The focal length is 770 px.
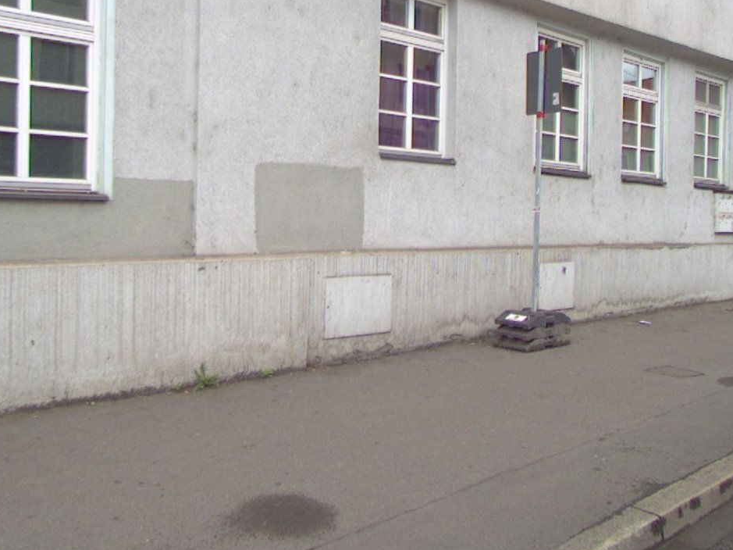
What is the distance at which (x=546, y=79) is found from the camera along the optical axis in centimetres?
786

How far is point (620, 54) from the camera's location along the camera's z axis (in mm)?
10135

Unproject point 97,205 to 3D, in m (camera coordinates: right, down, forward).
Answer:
(-1.93, -0.48, 5.40)

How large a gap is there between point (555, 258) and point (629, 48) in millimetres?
3269

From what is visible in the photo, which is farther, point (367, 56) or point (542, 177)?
point (542, 177)

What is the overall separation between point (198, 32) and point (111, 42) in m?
0.73

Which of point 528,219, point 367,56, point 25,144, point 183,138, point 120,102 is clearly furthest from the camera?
point 528,219

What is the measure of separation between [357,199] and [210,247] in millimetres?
1604

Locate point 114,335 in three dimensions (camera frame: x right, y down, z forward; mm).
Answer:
(-1780, 408, 5384)

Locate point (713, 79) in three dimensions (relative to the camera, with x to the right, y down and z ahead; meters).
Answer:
(5.34, -2.91, 12.17)

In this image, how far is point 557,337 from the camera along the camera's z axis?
8078 mm

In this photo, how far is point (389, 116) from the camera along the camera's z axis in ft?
25.8

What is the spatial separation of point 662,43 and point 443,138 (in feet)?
14.8

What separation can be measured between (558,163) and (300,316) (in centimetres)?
438

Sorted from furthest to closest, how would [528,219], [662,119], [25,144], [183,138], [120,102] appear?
1. [662,119]
2. [528,219]
3. [183,138]
4. [120,102]
5. [25,144]

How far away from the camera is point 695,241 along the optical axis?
1159cm

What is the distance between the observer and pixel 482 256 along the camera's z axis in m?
8.22

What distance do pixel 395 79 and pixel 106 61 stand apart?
3298mm

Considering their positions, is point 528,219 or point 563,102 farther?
point 528,219

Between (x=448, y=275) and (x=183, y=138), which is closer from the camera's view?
(x=183, y=138)

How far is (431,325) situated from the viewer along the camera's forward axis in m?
7.72

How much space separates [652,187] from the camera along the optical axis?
1087cm

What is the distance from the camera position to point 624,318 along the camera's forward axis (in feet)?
32.7
